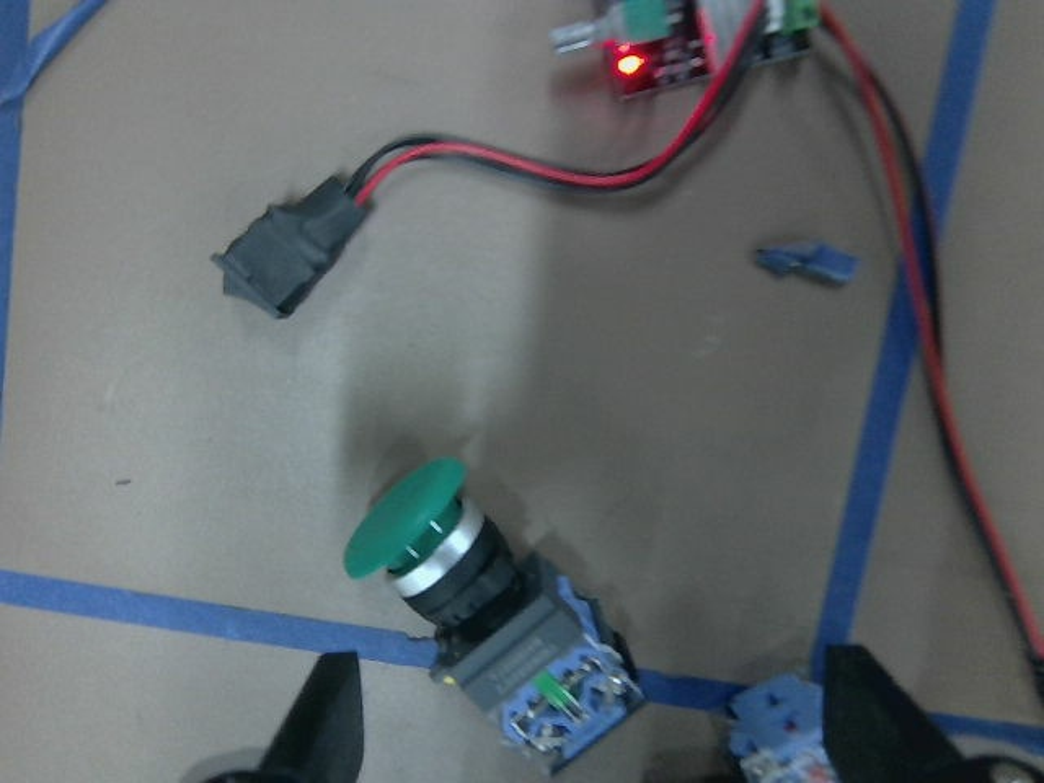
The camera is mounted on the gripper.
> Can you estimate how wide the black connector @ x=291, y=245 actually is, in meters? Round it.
I'd estimate 0.02 meters.
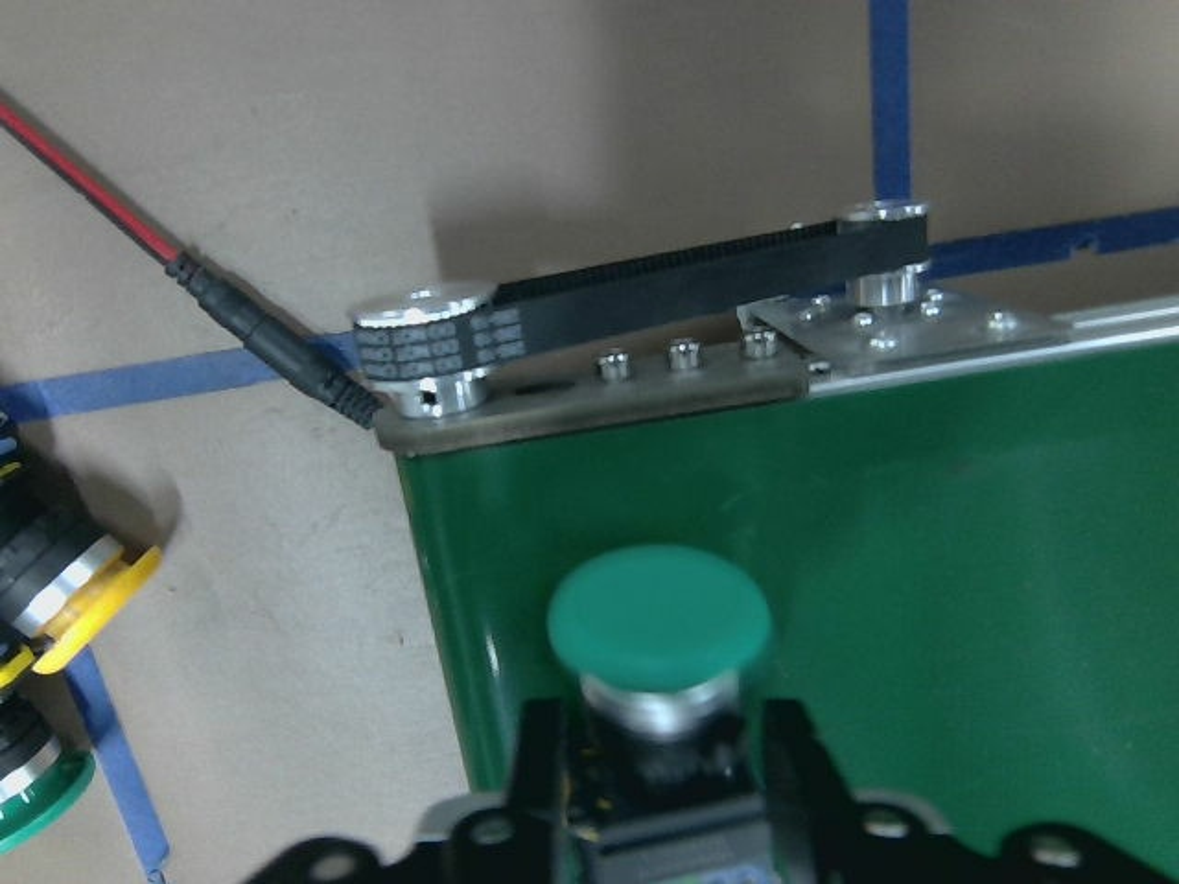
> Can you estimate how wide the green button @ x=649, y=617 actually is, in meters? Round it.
I'd estimate 0.04 meters.
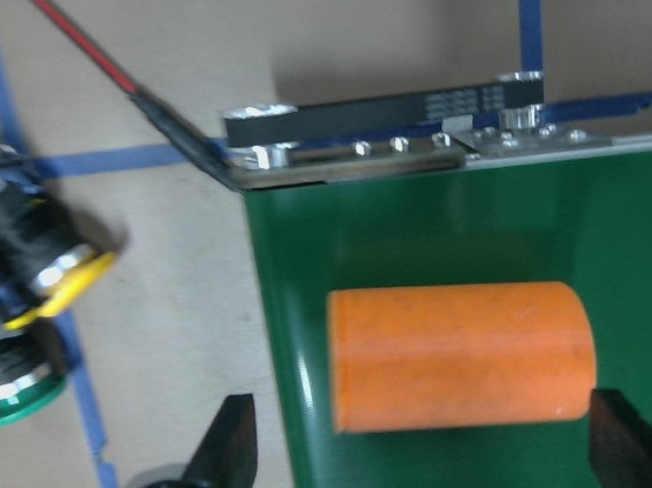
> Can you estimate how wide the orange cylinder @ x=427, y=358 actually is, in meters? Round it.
I'd estimate 0.05 meters.
